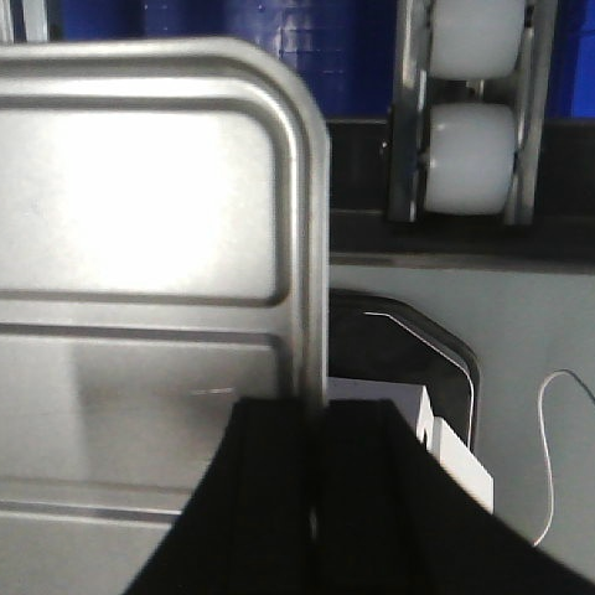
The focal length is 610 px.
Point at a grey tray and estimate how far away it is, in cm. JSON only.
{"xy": [120, 198], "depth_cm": 12.1}
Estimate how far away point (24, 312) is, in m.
0.133
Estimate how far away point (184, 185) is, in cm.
12.0
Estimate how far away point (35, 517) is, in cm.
14.9
